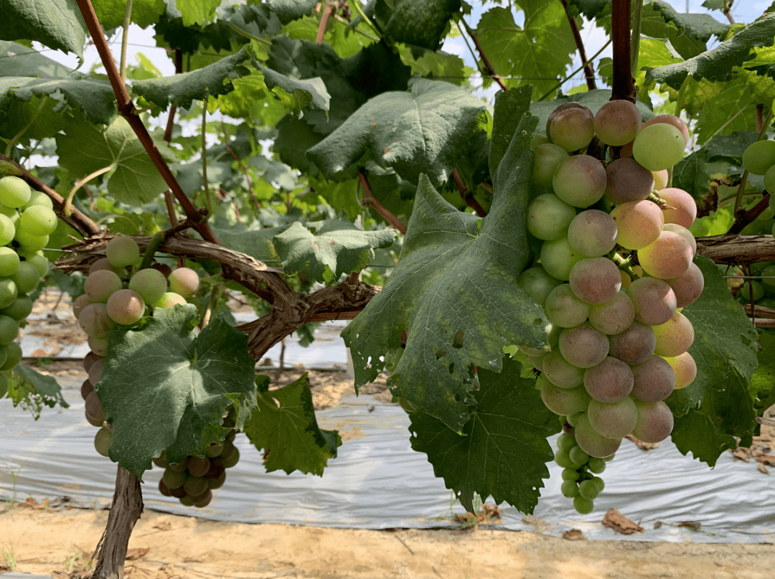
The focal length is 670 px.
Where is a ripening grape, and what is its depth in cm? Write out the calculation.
Position in the image: (638, 223)
Opposite edges: (618, 232), (661, 213)
Size in the image = sqrt((661 - 618)^2 + (232 - 213)^2) = 47 px
Physical size ≈ 2.1 cm
Depth = focal length * physical size / size in the image = 670 * 2.1 / 47 = 29.9 cm
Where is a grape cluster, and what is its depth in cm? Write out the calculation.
Position in the image: (611, 283)
Opposite edges: (589, 509), (613, 103)
Size in the image = sqrt((613 - 589)^2 + (509 - 103)^2) = 407 px
Physical size ≈ 18.6 cm
Depth = focal length * physical size / size in the image = 670 * 18.6 / 407 = 30.6 cm
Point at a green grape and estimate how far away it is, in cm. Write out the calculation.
Position in the image: (549, 218)
Opposite edges: (545, 239), (552, 196)
Size in the image = sqrt((552 - 545)^2 + (239 - 196)^2) = 44 px
Physical size ≈ 2.0 cm
Depth = focal length * physical size / size in the image = 670 * 2.0 / 44 = 30.5 cm
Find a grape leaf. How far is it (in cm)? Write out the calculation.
Position in the image: (453, 295)
Opposite edges: (407, 397), (528, 93)
Size in the image = sqrt((528 - 407)^2 + (397 - 93)^2) = 327 px
Physical size ≈ 14.8 cm
Depth = focal length * physical size / size in the image = 670 * 14.8 / 327 = 30.3 cm
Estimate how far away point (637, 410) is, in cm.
32.5
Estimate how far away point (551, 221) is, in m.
0.302
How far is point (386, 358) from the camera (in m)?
0.343
